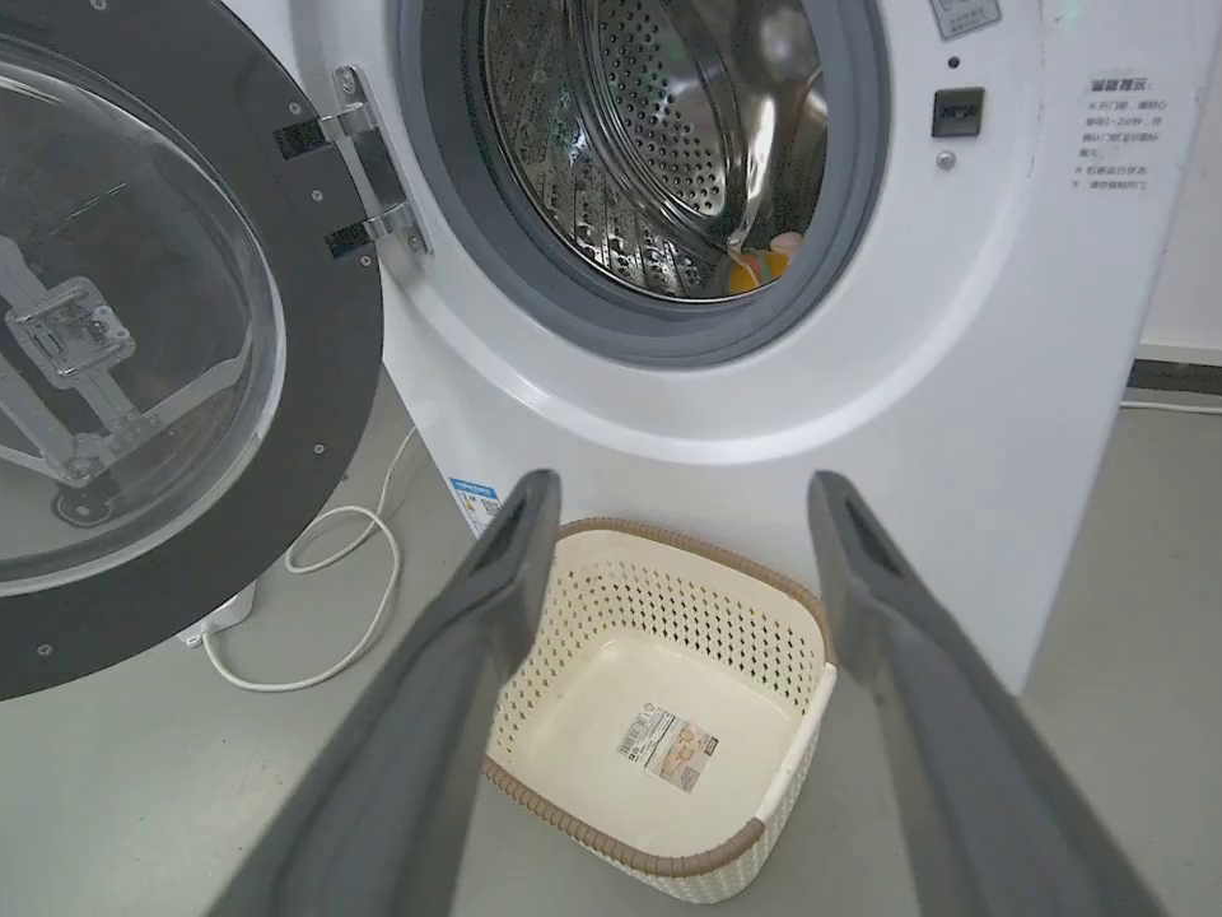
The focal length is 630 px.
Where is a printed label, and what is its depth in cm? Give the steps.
Location: (666, 743)
Opposite edges: (630, 725), (705, 766)
Size in pixels = √((705 − 630)² + (766 − 725)²) = 85 px
Actual size ≈ 7.9 cm
Depth = focal length × actual size ÷ size in pixels = 630 × 7.9 ÷ 85 = 58.6 cm
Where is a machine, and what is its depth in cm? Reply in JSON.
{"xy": [870, 208], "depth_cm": 34.7}
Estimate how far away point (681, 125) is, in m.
0.731
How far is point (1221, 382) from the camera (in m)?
0.771
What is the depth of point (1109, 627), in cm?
58.3
